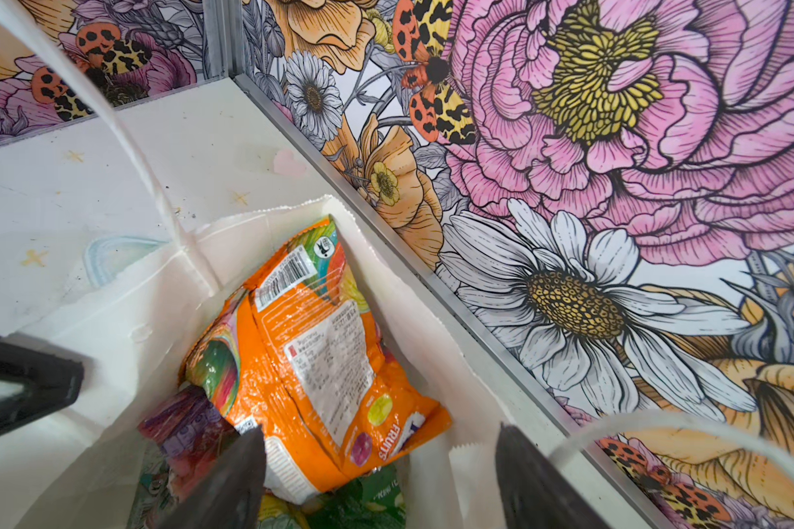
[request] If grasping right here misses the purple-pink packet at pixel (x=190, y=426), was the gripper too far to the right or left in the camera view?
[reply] right
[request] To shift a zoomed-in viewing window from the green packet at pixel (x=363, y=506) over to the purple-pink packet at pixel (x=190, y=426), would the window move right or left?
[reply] left
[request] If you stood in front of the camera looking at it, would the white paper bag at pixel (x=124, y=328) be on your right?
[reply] yes
